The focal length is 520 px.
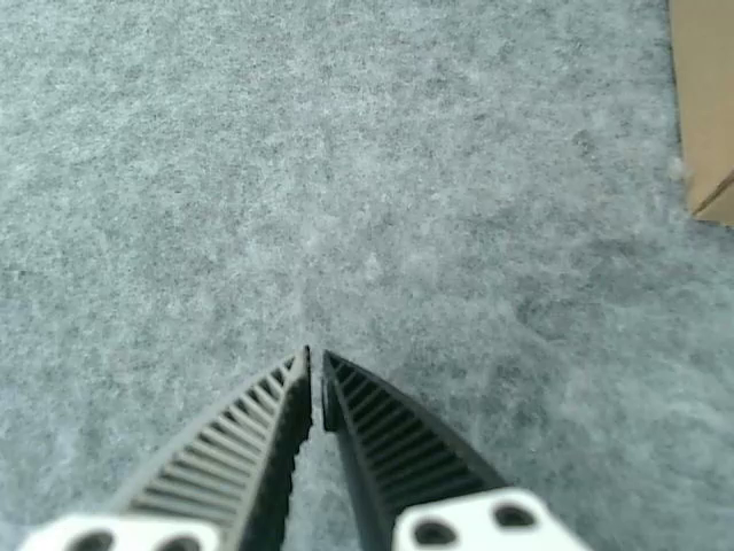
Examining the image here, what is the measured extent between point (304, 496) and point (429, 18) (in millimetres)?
195

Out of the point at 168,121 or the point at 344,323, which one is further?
the point at 168,121

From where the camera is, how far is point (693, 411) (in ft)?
0.51

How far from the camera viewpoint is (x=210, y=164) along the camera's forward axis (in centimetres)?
20.2

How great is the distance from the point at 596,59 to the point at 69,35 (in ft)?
0.75

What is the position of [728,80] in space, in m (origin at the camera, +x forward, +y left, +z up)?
(0.160, -0.112, 0.061)

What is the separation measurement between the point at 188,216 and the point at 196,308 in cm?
3.7

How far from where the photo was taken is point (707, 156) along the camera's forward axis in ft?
0.55

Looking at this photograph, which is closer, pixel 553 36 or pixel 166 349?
pixel 166 349

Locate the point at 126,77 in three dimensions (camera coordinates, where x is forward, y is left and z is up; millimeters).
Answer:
(222, 103, 85)

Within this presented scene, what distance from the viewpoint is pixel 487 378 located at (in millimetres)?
164

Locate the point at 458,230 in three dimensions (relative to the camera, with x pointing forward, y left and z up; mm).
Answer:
(184, -32, 17)

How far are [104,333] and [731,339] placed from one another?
0.20 meters

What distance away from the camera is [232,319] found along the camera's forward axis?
0.18 m

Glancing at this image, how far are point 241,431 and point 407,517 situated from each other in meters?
0.04

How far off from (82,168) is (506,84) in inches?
6.75

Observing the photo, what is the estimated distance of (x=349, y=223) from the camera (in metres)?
0.19

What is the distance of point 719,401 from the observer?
15.7 centimetres

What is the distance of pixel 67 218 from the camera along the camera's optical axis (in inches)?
7.73

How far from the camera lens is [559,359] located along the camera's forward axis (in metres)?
0.17

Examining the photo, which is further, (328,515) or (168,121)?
(168,121)
